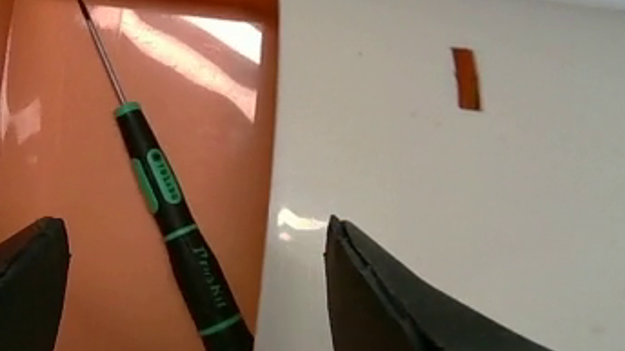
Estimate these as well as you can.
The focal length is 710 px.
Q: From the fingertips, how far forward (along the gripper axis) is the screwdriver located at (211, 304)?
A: 4 centimetres.
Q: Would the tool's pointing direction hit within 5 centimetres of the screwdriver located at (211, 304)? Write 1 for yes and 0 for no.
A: 0
